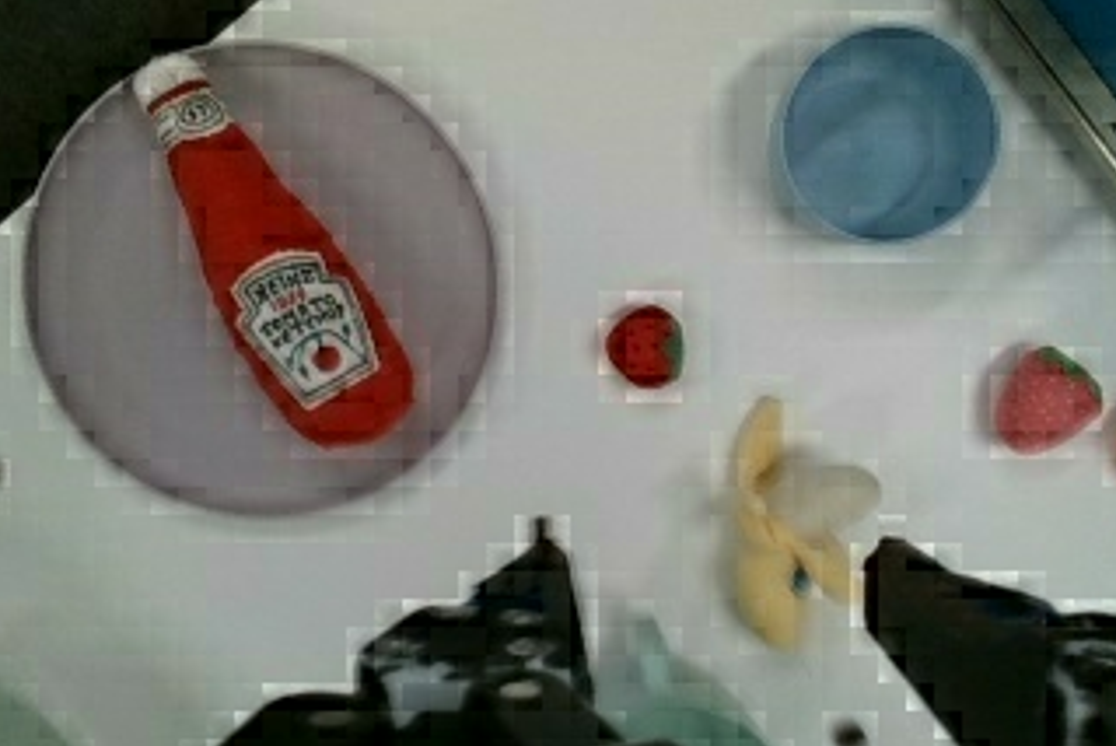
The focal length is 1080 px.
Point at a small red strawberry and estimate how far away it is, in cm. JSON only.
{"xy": [645, 344], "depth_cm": 59.1}
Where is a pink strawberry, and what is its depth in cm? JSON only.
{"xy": [1044, 397], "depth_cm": 58.0}
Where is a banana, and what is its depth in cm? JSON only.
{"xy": [781, 541], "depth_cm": 57.8}
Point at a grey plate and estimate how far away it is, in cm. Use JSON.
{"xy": [110, 365], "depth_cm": 57.2}
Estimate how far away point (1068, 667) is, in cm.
12.4
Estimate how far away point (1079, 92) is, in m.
0.59
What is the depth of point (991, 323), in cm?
60.5
